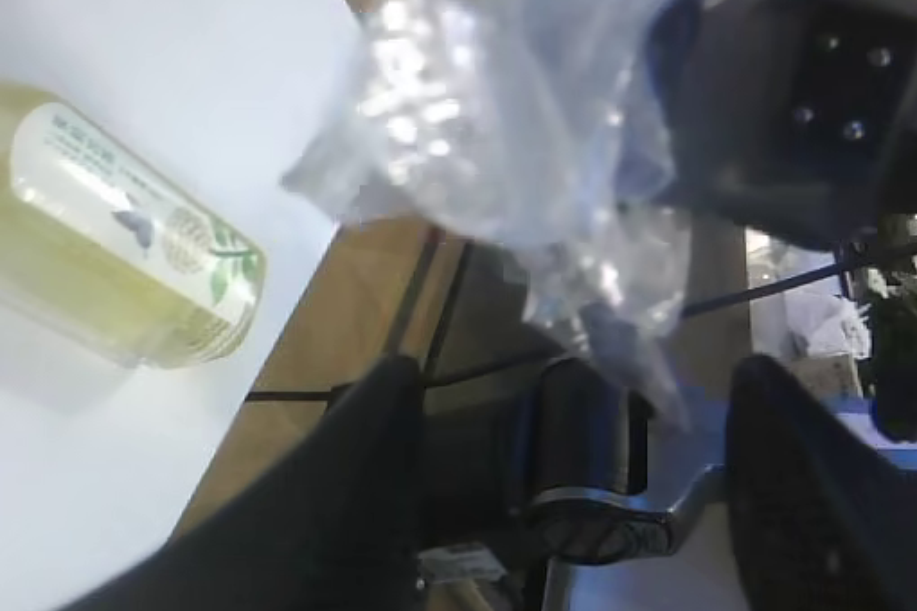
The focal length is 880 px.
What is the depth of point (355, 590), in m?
0.09
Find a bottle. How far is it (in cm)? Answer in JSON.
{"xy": [99, 250], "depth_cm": 33.8}
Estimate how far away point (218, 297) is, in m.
0.38
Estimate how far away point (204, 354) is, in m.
0.40
